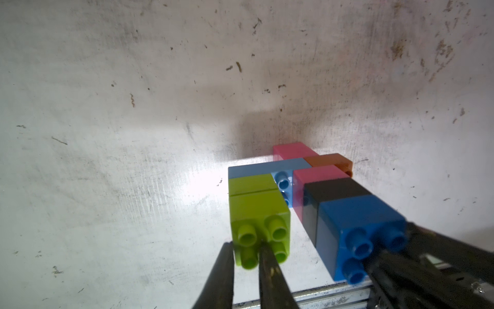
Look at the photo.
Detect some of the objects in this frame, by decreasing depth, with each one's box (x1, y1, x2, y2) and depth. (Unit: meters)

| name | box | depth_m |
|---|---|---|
| pink toy block | [273, 142, 318, 161] | 0.163 |
| pink toy block | [292, 165, 350, 222] | 0.117 |

